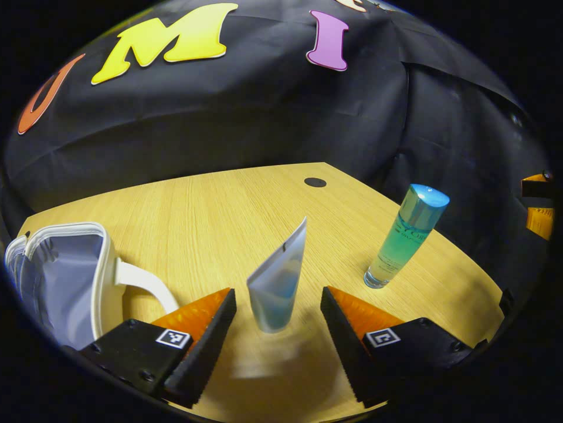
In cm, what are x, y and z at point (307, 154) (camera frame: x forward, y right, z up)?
(49.4, 7.1, 18.1)

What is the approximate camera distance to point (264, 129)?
407 mm

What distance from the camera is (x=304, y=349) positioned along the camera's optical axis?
12.2cm

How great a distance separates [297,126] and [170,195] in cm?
35.6

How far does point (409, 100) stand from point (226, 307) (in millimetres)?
847

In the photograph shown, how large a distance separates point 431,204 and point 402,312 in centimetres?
14.6

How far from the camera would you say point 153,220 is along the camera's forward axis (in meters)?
0.252

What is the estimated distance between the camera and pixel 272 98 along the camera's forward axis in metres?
0.368

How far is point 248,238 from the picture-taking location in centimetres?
24.1

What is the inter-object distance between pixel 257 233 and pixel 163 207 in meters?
0.188

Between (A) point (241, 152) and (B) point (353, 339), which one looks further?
(A) point (241, 152)

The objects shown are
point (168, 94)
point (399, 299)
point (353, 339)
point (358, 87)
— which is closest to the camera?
point (353, 339)

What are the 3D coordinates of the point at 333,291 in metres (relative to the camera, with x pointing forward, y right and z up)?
(0.127, 0.040, -0.069)

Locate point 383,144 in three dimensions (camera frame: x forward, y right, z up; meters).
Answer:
(0.564, 0.369, 0.278)

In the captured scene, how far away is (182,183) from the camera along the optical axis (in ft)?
1.193

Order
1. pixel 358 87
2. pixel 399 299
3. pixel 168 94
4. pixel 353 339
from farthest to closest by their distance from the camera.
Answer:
pixel 358 87
pixel 168 94
pixel 399 299
pixel 353 339

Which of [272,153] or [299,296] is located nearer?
[299,296]

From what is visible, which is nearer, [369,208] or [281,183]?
[369,208]

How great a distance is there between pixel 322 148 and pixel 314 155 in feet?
0.112

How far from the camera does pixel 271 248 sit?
0.741ft

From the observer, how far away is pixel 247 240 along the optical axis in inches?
9.29

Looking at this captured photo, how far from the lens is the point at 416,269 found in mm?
200

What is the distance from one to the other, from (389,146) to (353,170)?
0.199 meters
